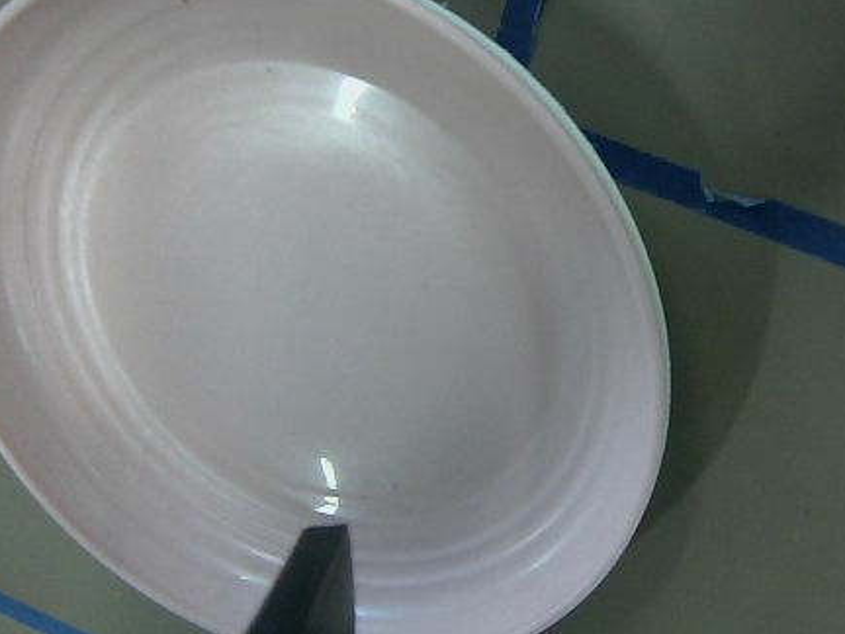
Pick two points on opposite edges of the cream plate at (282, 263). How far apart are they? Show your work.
True size ≈ 20.3 cm
Edges: (4, 9), (586, 591)
Apparent size = √((586 - 4)² + (591 - 9)²) = 823 px
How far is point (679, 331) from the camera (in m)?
0.238
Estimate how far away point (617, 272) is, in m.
0.215
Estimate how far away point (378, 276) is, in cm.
24.8
